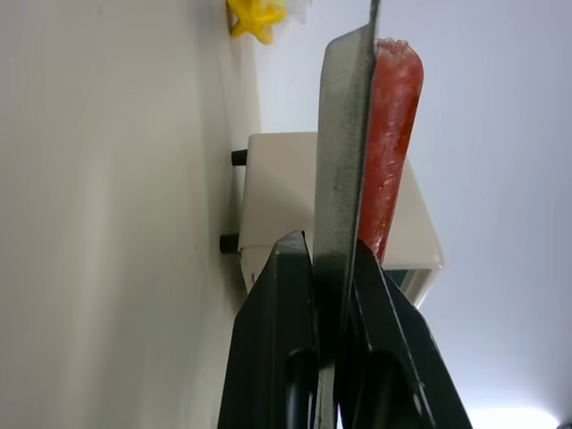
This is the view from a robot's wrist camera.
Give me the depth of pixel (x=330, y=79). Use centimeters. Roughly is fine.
about 6 cm
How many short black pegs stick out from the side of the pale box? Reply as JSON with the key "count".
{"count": 2}
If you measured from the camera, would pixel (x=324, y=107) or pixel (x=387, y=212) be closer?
pixel (x=324, y=107)
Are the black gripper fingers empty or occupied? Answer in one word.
Occupied
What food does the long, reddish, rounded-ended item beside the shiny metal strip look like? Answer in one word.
Sausage
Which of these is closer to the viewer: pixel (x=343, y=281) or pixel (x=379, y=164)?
pixel (x=343, y=281)
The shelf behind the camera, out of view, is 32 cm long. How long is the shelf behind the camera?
It is 32 cm long.
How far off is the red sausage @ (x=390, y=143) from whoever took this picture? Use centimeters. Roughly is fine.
about 8 cm
